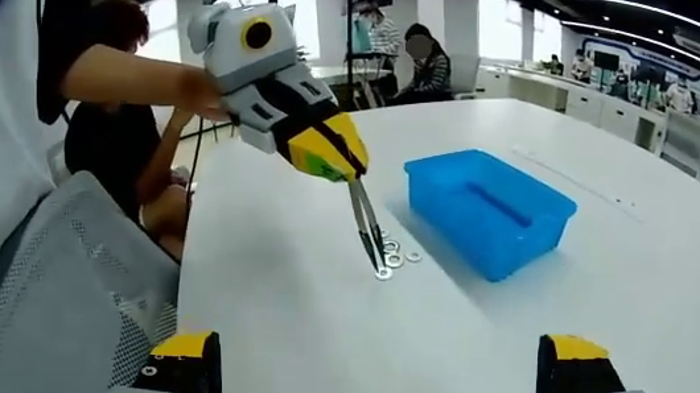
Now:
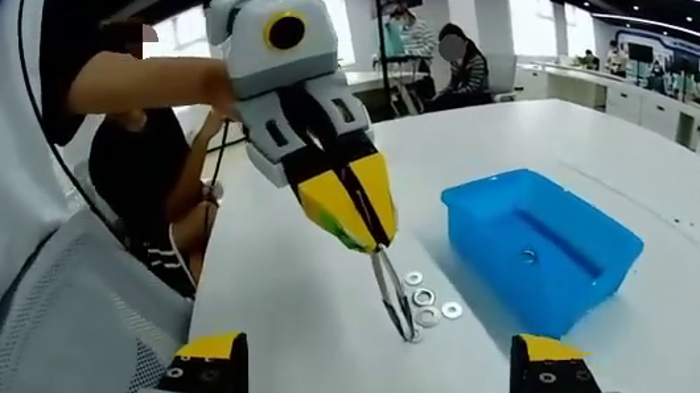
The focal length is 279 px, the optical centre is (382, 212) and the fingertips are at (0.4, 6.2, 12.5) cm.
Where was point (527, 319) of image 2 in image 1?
[479, 264]
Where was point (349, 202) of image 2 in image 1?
[330, 146]
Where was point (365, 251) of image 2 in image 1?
[346, 179]
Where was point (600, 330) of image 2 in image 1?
[541, 274]
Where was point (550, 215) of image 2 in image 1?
[498, 189]
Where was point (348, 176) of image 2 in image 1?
[325, 129]
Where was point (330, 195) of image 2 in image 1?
[316, 143]
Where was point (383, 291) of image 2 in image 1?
[359, 220]
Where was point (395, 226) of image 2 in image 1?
[367, 159]
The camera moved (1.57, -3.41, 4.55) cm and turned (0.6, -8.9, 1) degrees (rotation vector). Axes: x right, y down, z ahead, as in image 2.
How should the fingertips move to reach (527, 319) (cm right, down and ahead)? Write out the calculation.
In image 1: (479, 264)
Lens distortion: too large to triangulate
Depth by eye ≈ 17.3 cm
Right of the camera ≈ 10.6 cm
Down from the camera ≈ 7.9 cm
Offset = (right, down, depth) - fingertips = (10.6, 7.9, 17.3) - (0.4, 6.2, 12.5) = (10.2, 1.7, 4.8) cm
Would closing now pinch that exact spot? no
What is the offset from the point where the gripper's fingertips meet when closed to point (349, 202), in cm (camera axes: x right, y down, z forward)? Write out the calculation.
In image 1: (330, 146)
Lens distortion: small
Without the rotation = (330, 146) rotated by (-0.6, 8.9, -1) degrees = (373, 151)
Disparity in y = 151 - 202 = -51 px
Pixels from centre = 151 - 212 = -61 px
Depth = (focal length × move down - pixels from centre × move ahead) / disparity = (279 × (-3.41) - (-61) × 4.55) / (-51) = (-951.39 - (-277.55)) / (-51) = -673.84 / (-51) = 13.2 cm
Right of the camera = (x - centre x) × depth / focal length = (349 - 382) × 13.2 / 279 = -1.6 cm
Down from the camera = (y - centre y) × depth / focal length = (202 - 212) × 13.2 / 279 = -0.5 cm
Offset = (right, down, depth) - fingertips = (-1.6, -0.5, 13.2) - (0.4, 6.2, 12.5) = (-2.0, -6.7, 0.7) cm
Would closing now pinch that exact spot? no
